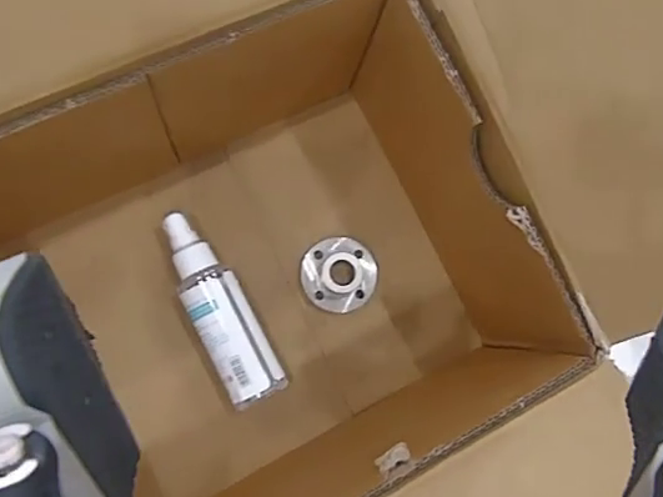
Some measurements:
Suppose the bottle at (220, 312) gets towed away from the round metal flange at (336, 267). Which side of the bottle at (220, 312) is at the back, left or right?
Right

After a horizontal flip of the picture, which one should I tell a viewer is the leftmost, the bottle at (220, 312) or the round metal flange?
The round metal flange

